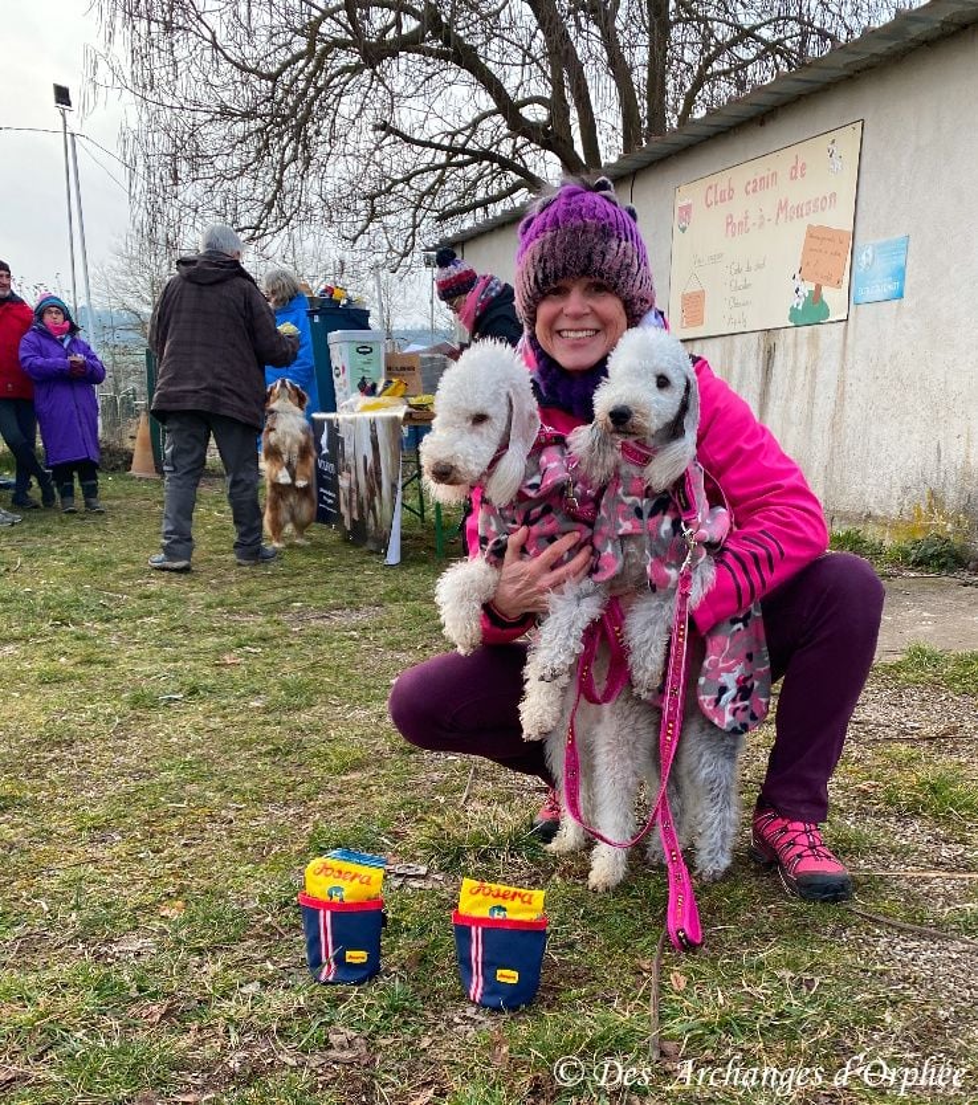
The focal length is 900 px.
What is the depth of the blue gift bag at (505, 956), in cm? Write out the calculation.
Edges: (499, 920), (499, 1011)
Real size ≈ 16.2 cm
Size in pixels = 1011 − 920 = 91 px
Distance from the camera = focal length × real size / size in pixels = 900 × 16.2 / 91 = 160.2 cm
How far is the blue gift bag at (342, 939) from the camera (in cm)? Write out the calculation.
Edges: (342, 902), (342, 984)
Real size ≈ 15.3 cm
Size in pixels = 984 − 902 = 82 px
Distance from the camera = focal length × real size / size in pixels = 900 × 15.3 / 82 = 167.9 cm
